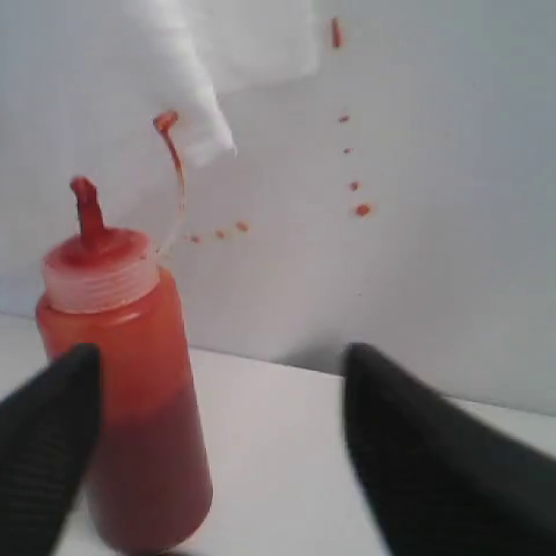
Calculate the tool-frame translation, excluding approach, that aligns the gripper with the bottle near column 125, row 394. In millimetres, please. left by 41 mm, down by 84 mm
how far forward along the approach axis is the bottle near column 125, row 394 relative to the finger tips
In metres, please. 0.132 m
